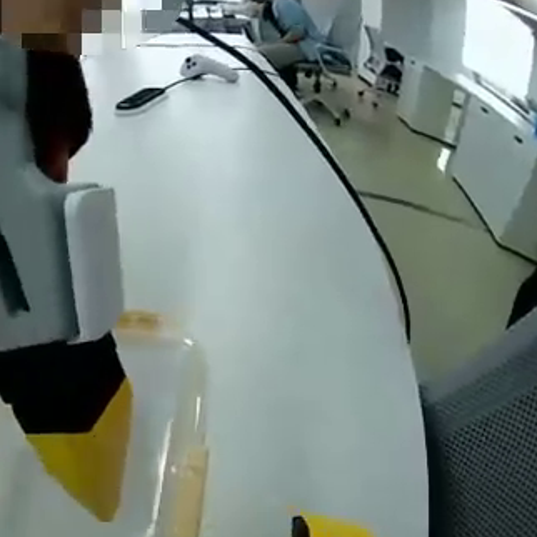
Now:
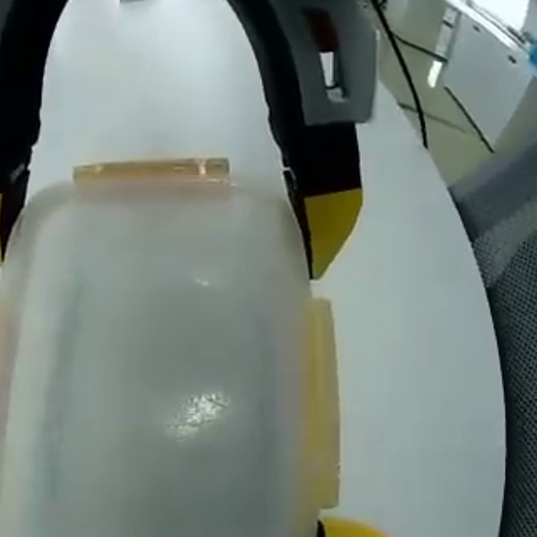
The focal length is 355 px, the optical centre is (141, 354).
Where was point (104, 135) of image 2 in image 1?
hidden
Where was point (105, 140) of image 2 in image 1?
hidden
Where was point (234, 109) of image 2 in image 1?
[179, 304]
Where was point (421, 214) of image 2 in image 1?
[368, 440]
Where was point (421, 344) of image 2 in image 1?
out of view
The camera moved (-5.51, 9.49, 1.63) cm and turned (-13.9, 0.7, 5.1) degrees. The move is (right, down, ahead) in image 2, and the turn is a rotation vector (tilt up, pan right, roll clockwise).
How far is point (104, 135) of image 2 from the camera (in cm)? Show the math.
In image 1: hidden, so can't triangulate
Estimated depth ≈ 23.2 cm
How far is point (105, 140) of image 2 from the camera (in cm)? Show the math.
In image 1: hidden, so can't triangulate
Estimated depth ≈ 22.9 cm
